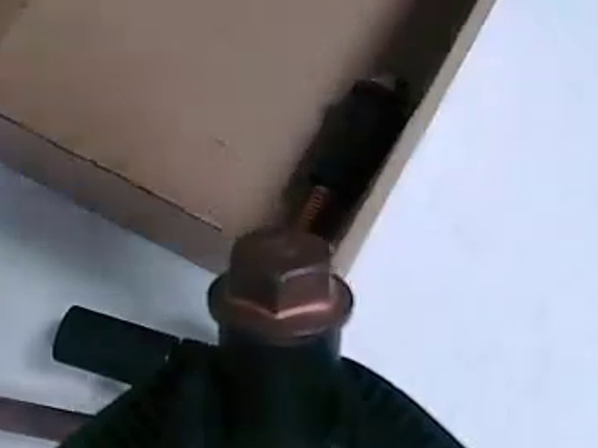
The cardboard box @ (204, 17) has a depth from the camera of 28.2 centimetres.
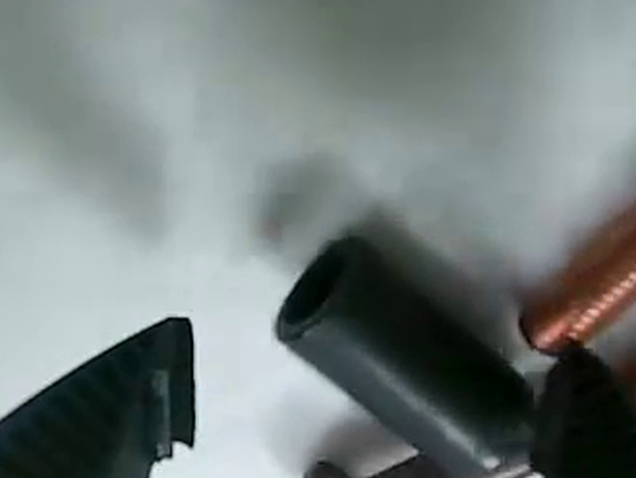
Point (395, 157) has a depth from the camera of 12.3 centimetres.
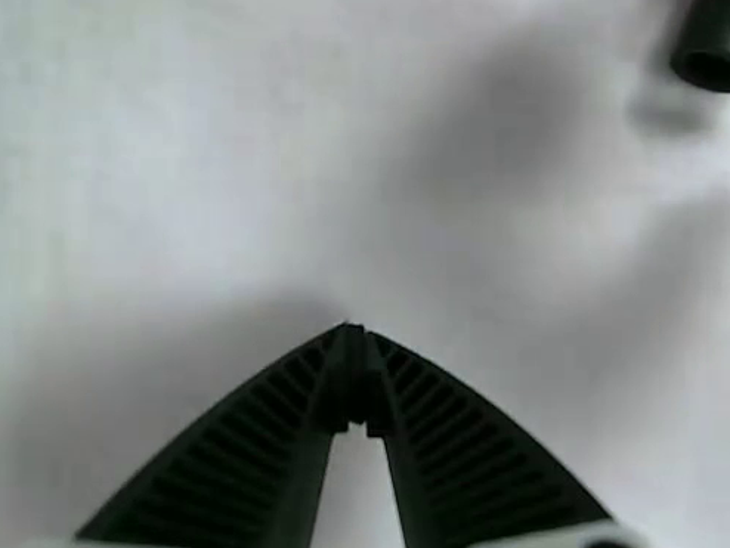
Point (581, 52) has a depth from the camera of 16.9 centimetres.
